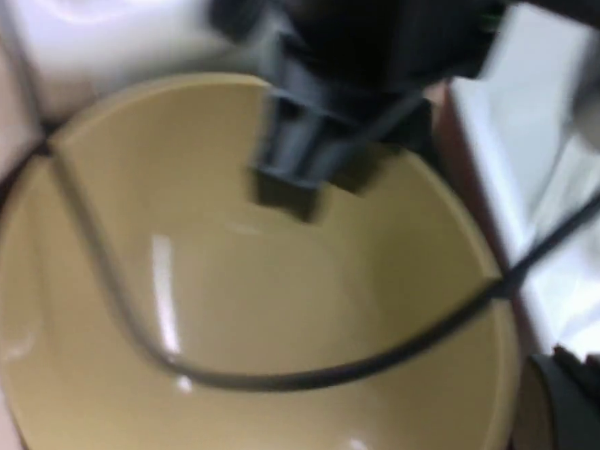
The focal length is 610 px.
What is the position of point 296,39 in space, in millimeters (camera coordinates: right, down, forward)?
(-1, -54, 183)

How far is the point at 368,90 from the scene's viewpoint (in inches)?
7.80

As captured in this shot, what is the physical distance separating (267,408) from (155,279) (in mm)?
103

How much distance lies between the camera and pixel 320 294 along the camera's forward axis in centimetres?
37.6

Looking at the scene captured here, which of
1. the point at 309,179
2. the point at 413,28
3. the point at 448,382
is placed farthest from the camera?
the point at 448,382

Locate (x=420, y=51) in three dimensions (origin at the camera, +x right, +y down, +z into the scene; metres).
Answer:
(0.037, -0.054, 0.190)

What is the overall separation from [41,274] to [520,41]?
0.32 metres

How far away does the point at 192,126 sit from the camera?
1.102ft

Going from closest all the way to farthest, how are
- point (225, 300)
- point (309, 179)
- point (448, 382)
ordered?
point (309, 179) < point (448, 382) < point (225, 300)

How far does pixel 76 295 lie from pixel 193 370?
80mm

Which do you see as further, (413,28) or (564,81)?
(564,81)

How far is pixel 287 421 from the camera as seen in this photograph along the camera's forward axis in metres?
0.37

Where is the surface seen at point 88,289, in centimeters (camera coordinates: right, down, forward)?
(-12.0, 3.7, 36.1)

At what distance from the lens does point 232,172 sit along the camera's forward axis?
0.36 meters

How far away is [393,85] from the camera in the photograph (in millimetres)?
195

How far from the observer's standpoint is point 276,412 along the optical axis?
0.37m

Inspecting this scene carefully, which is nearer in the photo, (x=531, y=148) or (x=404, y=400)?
(x=404, y=400)

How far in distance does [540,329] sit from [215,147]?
21.2 cm

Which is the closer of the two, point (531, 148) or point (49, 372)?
point (49, 372)

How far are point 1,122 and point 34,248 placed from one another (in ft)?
0.34

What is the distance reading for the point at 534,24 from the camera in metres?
0.39

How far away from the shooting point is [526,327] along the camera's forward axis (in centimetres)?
35.7

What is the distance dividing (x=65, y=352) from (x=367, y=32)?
0.26 meters
